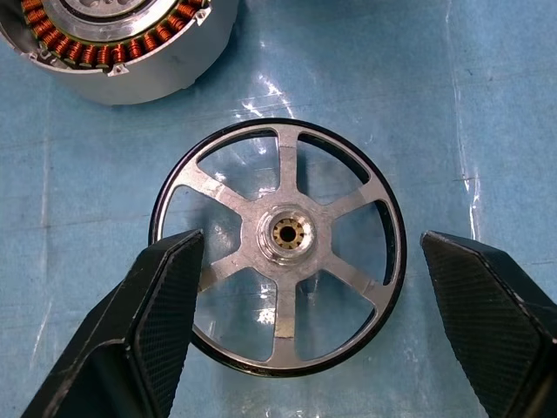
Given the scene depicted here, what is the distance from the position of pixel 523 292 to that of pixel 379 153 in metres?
0.080

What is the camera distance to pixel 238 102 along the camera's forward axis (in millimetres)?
144

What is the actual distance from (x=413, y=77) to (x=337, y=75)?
3.1cm

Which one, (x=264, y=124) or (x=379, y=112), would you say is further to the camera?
(x=379, y=112)

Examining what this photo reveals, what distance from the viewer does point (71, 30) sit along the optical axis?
0.123 m

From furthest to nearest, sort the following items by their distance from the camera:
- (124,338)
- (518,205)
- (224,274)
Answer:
(518,205) > (224,274) > (124,338)

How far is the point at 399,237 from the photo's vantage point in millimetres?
113

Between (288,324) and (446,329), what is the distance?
0.043 m

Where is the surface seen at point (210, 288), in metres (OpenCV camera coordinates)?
(-0.025, 0.030, 0.133)

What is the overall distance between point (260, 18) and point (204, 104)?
46 millimetres

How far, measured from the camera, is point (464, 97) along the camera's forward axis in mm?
138

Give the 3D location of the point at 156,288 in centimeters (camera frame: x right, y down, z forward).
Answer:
(-2.4, 1.5, 6.7)

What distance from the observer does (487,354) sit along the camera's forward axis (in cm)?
7.2

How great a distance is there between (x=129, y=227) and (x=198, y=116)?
0.055 meters

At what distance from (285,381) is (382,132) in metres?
0.103

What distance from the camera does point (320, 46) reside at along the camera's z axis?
5.70 inches

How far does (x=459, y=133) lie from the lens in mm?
136

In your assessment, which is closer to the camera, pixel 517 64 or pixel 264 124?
pixel 264 124

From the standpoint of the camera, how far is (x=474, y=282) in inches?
3.00

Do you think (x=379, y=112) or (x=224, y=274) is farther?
(x=379, y=112)

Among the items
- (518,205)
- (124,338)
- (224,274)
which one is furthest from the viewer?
(518,205)

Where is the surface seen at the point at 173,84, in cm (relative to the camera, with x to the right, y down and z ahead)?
(-3.8, -4.8, 12.7)

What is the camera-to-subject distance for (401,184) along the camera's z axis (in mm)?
133
